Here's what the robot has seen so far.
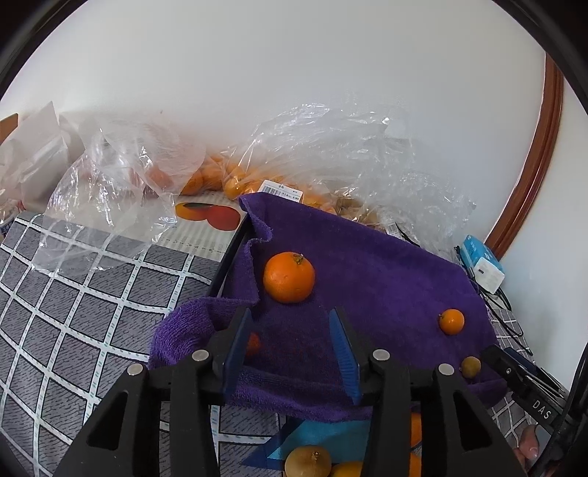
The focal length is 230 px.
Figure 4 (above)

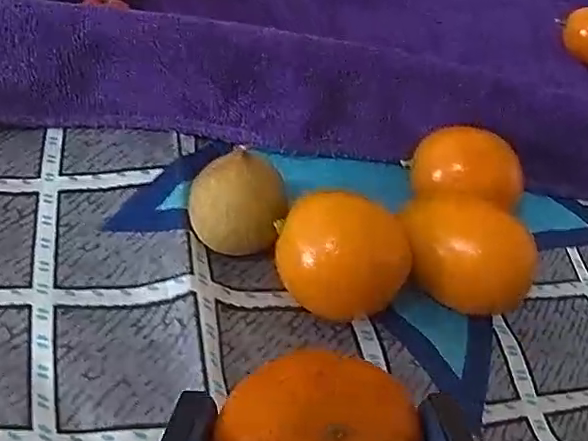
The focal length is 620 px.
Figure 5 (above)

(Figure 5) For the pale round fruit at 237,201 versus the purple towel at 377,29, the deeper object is the purple towel.
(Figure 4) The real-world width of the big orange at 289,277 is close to 1.6 in.
